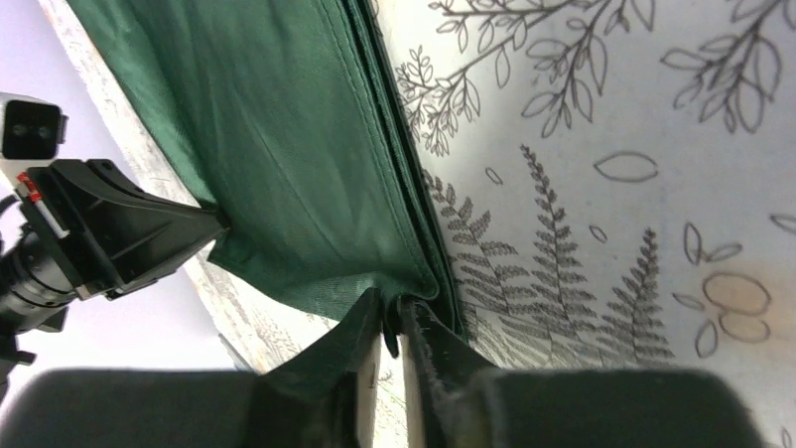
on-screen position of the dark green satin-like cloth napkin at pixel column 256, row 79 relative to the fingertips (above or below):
above
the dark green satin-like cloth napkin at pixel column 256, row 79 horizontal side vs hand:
left
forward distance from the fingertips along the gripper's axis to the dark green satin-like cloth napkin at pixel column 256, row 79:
2.7 inches
